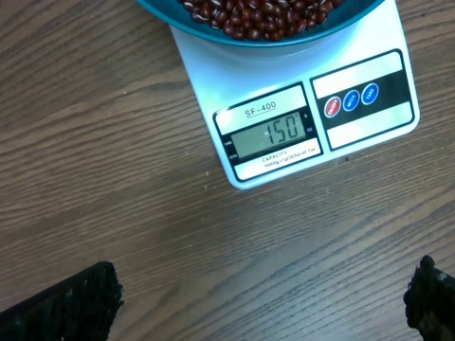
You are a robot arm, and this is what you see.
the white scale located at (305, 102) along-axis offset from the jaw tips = 15 centimeters
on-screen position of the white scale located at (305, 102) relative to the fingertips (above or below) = above
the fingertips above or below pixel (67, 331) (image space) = above
